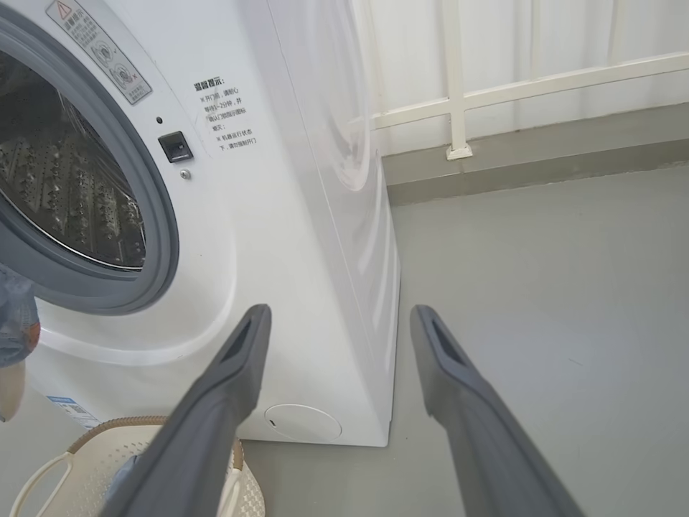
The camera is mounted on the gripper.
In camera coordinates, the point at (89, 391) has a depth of 0.494 m.
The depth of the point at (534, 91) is 0.866 m.
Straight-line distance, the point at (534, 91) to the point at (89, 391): 1.102 m.
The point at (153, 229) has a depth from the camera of 0.303 m.
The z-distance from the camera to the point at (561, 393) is 0.473 m.
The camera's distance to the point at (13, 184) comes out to 0.416 m.
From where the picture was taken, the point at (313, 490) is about 0.449 m away.
